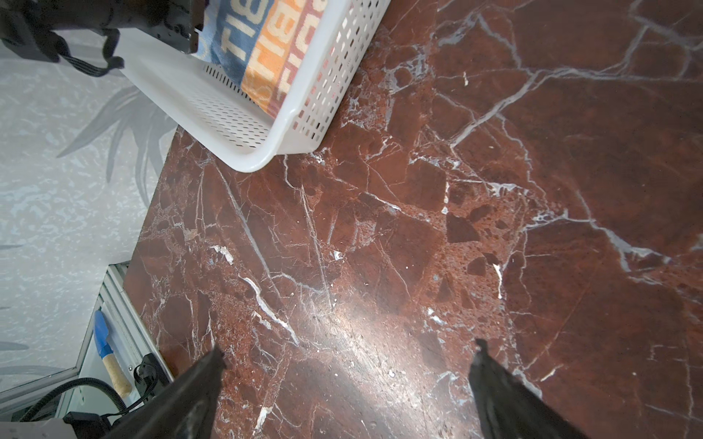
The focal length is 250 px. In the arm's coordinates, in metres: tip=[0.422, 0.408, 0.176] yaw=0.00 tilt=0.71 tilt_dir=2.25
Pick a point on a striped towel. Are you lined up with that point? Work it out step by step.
Striped towel: pixel (255, 38)
Going straight down, the gripper lands at: (420, 287)
Gap right in the picture ≈ -0.189 m
Gap up in the picture ≈ 0.278 m
Picture right, in the arm's axes = (cos(yaw), sin(yaw)) = (cos(0.00), sin(0.00)) = (1.000, 0.000)
Picture up, in the arm's axes = (-sin(yaw), cos(yaw)) = (0.000, 1.000)
Move = gap right × picture right + gap up × picture up = -0.189 × (1.000, 0.000) + 0.278 × (0.000, 1.000) = (-0.189, 0.278) m
Goal = tip + move = (0.422, 0.408) + (-0.189, 0.278) = (0.233, 0.686) m
Length of the move = √((-0.189)² + 0.278²) = 0.336 m
Lined up (within 0.02 m)? 0.336 ≥ 0.02, so no
